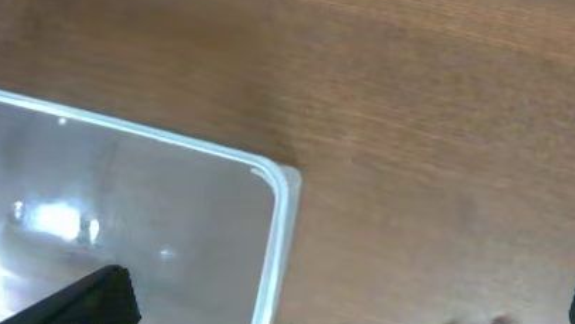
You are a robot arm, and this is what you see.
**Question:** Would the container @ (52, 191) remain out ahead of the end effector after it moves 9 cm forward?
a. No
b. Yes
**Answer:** b

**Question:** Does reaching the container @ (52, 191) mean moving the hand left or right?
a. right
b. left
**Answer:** b

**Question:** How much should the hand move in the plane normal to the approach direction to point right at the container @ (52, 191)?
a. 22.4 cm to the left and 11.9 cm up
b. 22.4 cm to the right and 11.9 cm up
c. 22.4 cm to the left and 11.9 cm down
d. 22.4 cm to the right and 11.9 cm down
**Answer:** c

